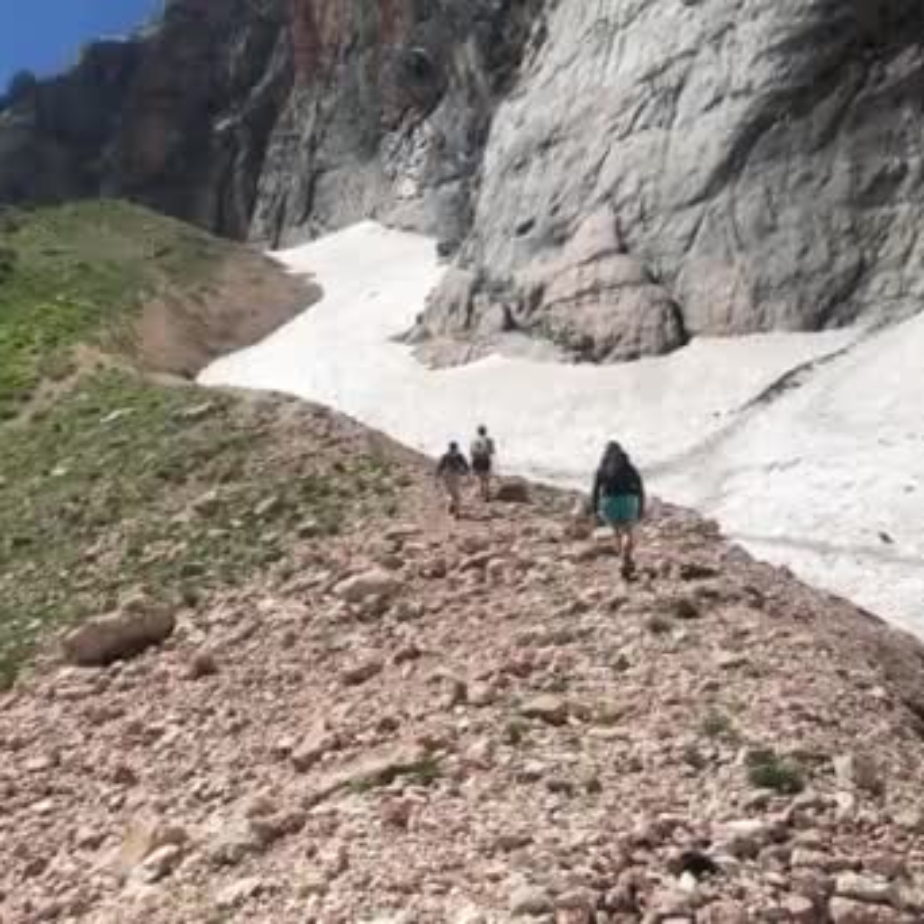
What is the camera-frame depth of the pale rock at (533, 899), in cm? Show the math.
Edge pixels: (507, 902), (553, 902)
Physical size parallel to the image plane ~ 33.9 cm
Size in pixels = 553 - 507 = 46 px
Focal length ~ 1610 px
Distance = focal length * physical size / size in pixels = 1610 * 33.9 / 46 = 1186.5 cm
